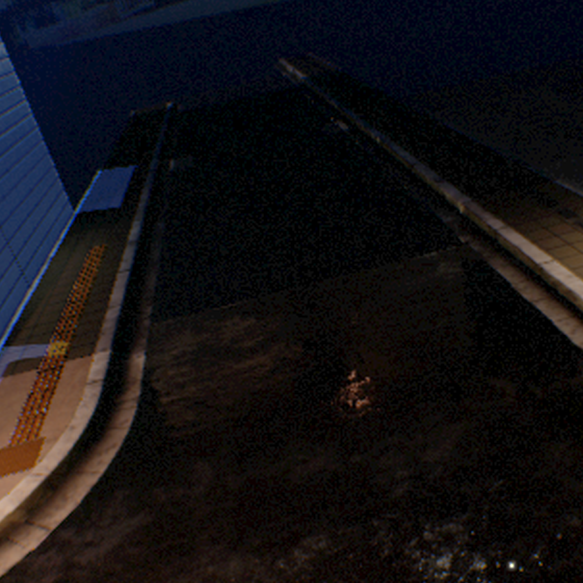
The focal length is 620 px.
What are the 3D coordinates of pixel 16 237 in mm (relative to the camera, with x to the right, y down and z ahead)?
(-4542, -861, 10950)

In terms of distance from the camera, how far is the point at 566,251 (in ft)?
25.9

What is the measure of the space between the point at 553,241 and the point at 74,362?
6600 millimetres

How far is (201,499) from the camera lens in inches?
224

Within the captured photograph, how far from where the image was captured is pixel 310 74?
1095 inches

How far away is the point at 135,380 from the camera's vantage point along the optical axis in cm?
787

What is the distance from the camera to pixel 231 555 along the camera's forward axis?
5022 millimetres

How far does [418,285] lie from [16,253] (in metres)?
6.71

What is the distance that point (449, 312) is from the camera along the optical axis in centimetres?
761

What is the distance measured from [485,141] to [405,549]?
1056 centimetres

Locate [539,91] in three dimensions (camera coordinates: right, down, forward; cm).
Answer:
(675, -535, 1624)

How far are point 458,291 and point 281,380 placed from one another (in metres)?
2.70

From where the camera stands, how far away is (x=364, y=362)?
23.1 feet

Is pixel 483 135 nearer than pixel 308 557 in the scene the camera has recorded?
No

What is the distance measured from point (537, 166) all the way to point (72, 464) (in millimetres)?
9142

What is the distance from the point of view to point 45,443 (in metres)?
6.73

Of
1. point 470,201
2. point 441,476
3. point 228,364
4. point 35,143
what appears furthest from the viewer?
point 35,143

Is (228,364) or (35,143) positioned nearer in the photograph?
(228,364)

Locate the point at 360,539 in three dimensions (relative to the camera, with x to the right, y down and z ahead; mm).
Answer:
(575, 2007, 4825)

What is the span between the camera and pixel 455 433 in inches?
222

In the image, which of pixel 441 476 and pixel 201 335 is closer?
pixel 441 476

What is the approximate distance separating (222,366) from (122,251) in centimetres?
490

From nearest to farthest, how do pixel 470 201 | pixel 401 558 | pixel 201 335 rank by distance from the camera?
pixel 401 558, pixel 201 335, pixel 470 201
